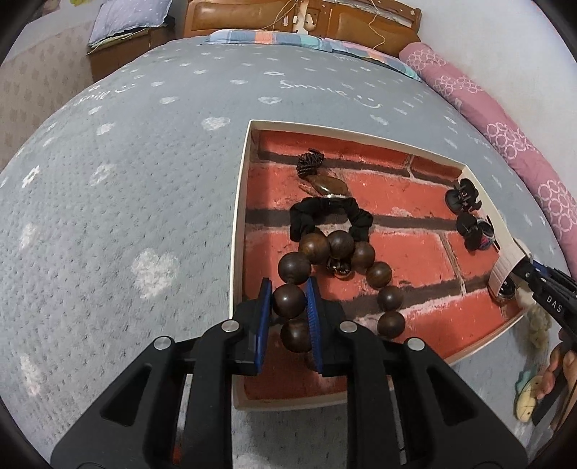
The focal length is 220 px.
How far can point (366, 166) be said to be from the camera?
0.807 feet

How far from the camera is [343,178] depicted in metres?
0.22

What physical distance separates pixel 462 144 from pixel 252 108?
1.714 feet

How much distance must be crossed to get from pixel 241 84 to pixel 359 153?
306 mm

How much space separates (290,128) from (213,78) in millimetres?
344

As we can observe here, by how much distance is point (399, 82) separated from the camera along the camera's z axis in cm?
74.3

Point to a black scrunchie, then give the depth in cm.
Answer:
(356,213), 17.9 cm

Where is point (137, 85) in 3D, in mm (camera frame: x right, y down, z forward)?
(-374, -358, 370)

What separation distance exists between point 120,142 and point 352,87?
54.3 centimetres

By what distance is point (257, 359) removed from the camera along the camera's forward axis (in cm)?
6.3

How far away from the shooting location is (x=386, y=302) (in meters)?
0.13

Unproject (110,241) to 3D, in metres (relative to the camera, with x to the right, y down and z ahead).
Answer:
(-0.149, 0.010, 0.143)

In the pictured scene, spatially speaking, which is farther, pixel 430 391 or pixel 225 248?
pixel 225 248

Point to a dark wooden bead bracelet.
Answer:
(338,244)

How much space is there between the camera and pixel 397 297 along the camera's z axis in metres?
0.13

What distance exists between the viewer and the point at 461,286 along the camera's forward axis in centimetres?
16.5

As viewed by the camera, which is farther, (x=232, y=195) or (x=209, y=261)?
(x=232, y=195)

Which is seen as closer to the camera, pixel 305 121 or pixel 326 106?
pixel 305 121

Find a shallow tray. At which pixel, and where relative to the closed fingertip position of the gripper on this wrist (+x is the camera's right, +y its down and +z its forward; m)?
(241,202), offset (-0.033, -0.053, 0.021)

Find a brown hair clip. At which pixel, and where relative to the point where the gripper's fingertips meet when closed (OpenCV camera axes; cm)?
(325, 181), offset (3.4, -7.9, 7.0)

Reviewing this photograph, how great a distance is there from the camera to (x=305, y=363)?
11.7 cm
